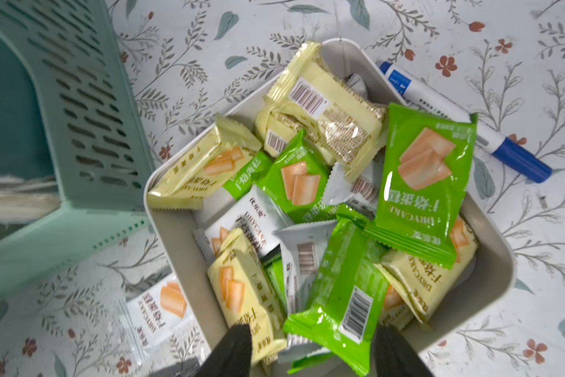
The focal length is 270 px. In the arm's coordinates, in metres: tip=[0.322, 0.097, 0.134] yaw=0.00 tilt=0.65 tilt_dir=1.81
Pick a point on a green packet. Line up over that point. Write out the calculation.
Green packet: at (338, 299)
Spot straight below the gripper: (336, 298)
Error right in the picture ~ 0.001 m
Error up in the picture ~ -0.001 m
Picture right, in the arm's axes = (cos(yaw), sin(yaw)) = (cos(0.00), sin(0.00)) = (1.000, 0.000)
Picture up, in the arm's axes = (-sin(yaw), cos(yaw)) = (0.000, 1.000)
Move = error right * picture right + error up * picture up = 0.001 * (1.000, 0.000) + (-0.001) * (0.000, 1.000) = (0.001, -0.001) m
Target = tip + move = (0.322, 0.097) + (0.001, -0.001) = (0.323, 0.096) m
Length of the move = sqrt(0.001**2 + (-0.001)**2) = 0.001 m
Lined up before the move (within 0.02 m)? 0.001 < 0.02, so yes
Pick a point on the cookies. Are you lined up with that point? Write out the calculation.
Cookies: at (308, 182)
Spot straight below the gripper: (336, 298)
Error right in the picture ~ -0.023 m
Error up in the picture ~ 0.068 m
Picture right, in the arm's axes = (cos(yaw), sin(yaw)) = (cos(0.00), sin(0.00)) = (1.000, 0.000)
Picture up, in the arm's axes = (-sin(yaw), cos(yaw)) = (0.000, 1.000)
Move = error right * picture right + error up * picture up = -0.023 * (1.000, 0.000) + 0.068 * (0.000, 1.000) = (-0.023, 0.068) m
Target = tip + move = (0.322, 0.097) + (-0.023, 0.068) = (0.299, 0.165) m
Length of the move = sqrt((-0.023)**2 + 0.068**2) = 0.072 m
Lined up (within 0.02 m)? 0.072 >= 0.02, so no
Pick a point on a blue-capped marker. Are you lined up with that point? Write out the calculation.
Blue-capped marker: at (521, 160)
Spot straight below the gripper: (336, 298)
Error right in the picture ~ 0.130 m
Error up in the picture ~ 0.084 m
Picture right, in the arm's axes = (cos(yaw), sin(yaw)) = (cos(0.00), sin(0.00)) = (1.000, 0.000)
Picture up, in the arm's axes = (-sin(yaw), cos(yaw)) = (0.000, 1.000)
Move = error right * picture right + error up * picture up = 0.130 * (1.000, 0.000) + 0.084 * (0.000, 1.000) = (0.130, 0.084) m
Target = tip + move = (0.322, 0.097) + (0.130, 0.084) = (0.452, 0.181) m
Length of the move = sqrt(0.130**2 + 0.084**2) = 0.155 m
Lined up (within 0.02 m)? 0.155 >= 0.02, so no
